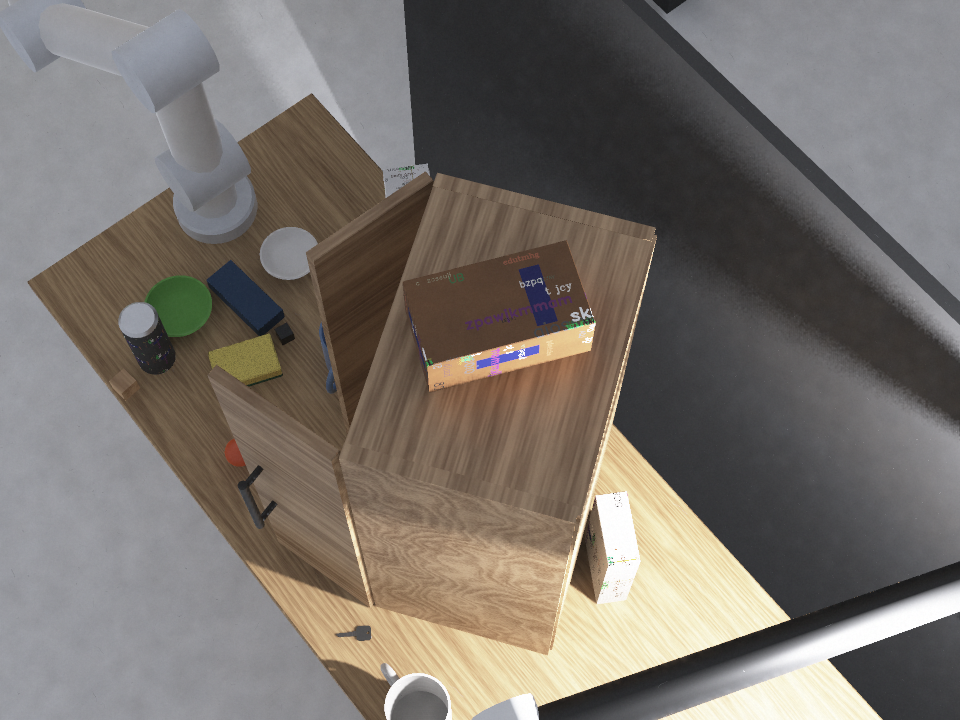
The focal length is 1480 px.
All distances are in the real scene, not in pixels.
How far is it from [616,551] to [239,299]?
0.674 meters

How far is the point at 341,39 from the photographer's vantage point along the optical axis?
10.816ft

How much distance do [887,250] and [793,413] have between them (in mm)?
479

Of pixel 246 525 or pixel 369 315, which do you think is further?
pixel 246 525

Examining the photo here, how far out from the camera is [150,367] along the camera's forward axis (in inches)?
80.72

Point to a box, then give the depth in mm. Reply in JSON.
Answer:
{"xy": [612, 547], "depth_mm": 1786}

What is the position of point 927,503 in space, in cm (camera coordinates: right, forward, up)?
(56.3, 185.9, -18.0)

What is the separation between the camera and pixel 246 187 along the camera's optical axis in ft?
7.084

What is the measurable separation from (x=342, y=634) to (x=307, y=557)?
11.0cm

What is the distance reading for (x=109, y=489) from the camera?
113.21 inches

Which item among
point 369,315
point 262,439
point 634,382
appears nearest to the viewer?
point 262,439

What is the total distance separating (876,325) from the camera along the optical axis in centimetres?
169.1

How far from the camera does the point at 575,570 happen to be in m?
1.968

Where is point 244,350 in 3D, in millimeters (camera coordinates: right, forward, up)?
(-329, 2066, 13)

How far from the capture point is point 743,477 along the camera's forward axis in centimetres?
232.2

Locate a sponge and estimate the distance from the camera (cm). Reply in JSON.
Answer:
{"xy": [249, 360], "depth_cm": 206.0}

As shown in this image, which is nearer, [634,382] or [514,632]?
[514,632]

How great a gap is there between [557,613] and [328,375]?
0.479 metres

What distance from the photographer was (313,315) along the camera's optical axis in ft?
6.942
